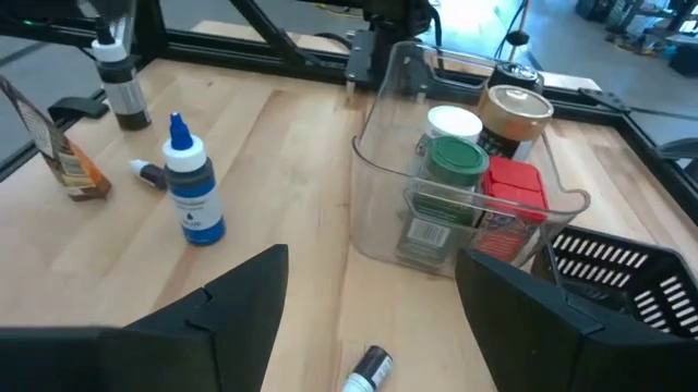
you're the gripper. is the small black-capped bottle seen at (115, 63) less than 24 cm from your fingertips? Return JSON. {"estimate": false}
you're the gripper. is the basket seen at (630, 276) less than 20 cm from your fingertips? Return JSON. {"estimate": false}
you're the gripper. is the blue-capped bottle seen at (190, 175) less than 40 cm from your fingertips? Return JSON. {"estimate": true}
